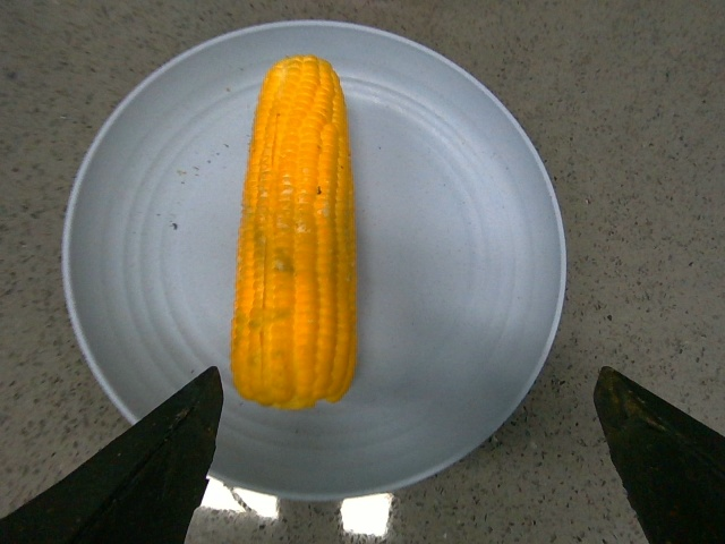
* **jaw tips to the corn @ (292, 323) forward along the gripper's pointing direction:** 5.8 cm
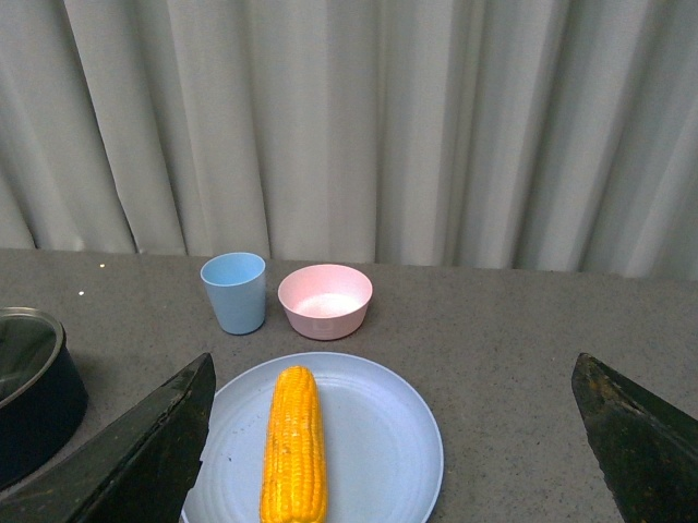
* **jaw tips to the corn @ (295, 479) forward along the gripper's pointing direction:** 12.2 cm
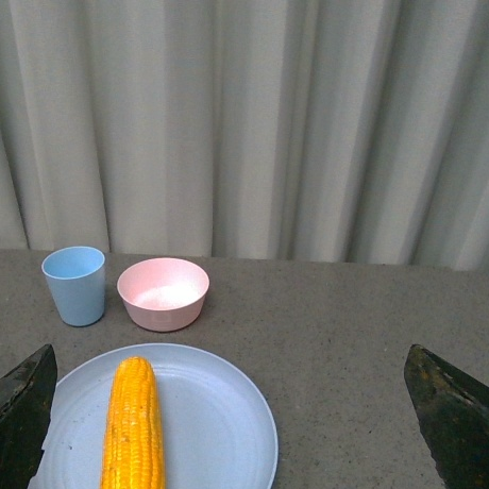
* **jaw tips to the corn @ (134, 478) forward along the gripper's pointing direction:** 11.4 cm
